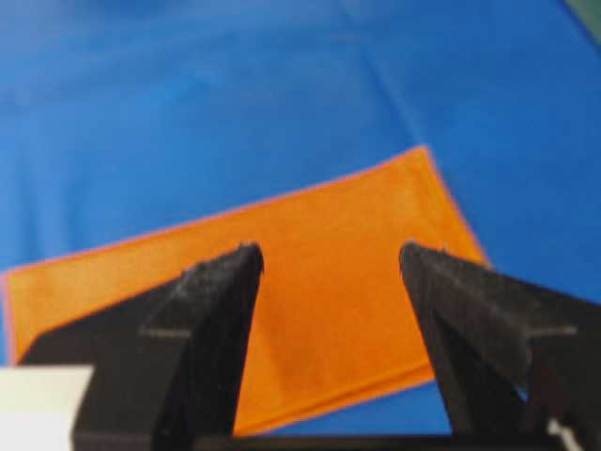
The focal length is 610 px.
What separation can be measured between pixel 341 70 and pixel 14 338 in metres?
0.301

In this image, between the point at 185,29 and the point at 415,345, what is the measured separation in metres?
0.329

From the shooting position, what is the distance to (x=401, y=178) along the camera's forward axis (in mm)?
414

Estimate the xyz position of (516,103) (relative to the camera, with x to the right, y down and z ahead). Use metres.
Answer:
(0.163, -0.096, 0.450)

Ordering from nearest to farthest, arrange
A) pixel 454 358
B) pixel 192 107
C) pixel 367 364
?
pixel 454 358 → pixel 367 364 → pixel 192 107

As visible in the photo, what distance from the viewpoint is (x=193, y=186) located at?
1.380 ft

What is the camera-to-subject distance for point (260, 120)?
17.80 inches

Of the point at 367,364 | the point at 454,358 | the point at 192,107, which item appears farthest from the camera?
the point at 192,107

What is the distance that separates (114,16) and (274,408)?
1.227 feet

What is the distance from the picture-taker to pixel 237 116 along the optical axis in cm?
45.5

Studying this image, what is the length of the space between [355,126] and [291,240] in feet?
0.356

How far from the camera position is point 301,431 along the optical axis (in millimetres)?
326

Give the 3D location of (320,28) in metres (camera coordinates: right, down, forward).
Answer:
(0.020, -0.171, 0.506)

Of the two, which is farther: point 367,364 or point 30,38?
point 30,38

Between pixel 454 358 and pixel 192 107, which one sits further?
pixel 192 107

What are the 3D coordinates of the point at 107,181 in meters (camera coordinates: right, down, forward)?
(-0.132, -0.037, 0.427)

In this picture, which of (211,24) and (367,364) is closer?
(367,364)

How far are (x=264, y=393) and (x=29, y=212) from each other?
0.684ft

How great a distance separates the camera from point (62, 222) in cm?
41.0

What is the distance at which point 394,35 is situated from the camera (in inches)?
19.60

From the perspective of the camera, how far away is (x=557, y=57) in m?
0.475

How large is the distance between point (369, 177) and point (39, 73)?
0.925 feet

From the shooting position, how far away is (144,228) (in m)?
0.403
